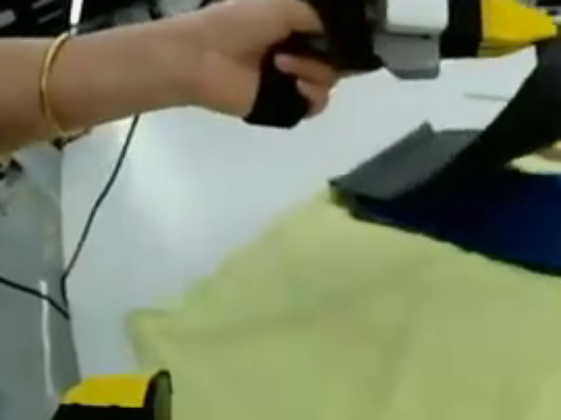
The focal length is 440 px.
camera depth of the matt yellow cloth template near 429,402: 19.9 cm.
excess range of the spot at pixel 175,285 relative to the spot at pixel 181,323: 5.9 cm.
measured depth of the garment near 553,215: 27.1 cm.
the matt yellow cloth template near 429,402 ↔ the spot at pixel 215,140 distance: 67.3 cm.
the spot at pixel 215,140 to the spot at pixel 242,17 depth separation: 59.2 cm.
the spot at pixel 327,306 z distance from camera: 29.6 cm.
